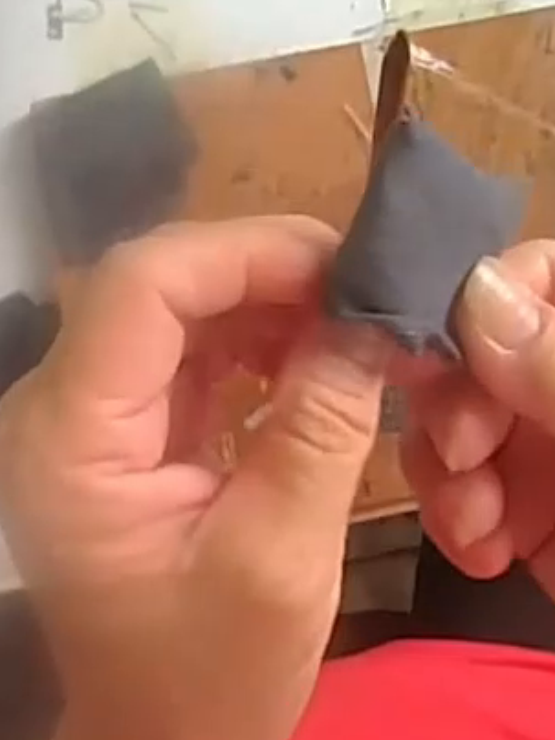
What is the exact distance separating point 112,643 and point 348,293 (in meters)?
0.071

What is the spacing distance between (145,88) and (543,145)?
0.516 ft

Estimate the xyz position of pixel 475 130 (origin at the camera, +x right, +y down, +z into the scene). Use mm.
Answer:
(78, -94, 402)

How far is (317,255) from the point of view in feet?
0.588

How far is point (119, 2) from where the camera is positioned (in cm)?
42.2

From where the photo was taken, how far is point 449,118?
0.403 m

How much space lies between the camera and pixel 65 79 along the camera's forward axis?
0.419m

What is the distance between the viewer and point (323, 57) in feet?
1.328

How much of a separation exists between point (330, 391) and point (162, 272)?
1.39 inches

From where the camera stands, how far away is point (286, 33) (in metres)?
0.418

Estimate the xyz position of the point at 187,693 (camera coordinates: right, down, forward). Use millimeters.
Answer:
(-15, 54, 184)

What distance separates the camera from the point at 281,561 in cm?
17.5

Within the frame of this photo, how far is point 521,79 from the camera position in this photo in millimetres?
403

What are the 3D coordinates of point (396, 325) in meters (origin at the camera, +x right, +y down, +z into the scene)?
(0.020, -0.008, 0.176)

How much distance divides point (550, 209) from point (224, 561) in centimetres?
26.9

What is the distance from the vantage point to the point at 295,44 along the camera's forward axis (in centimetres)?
41.8
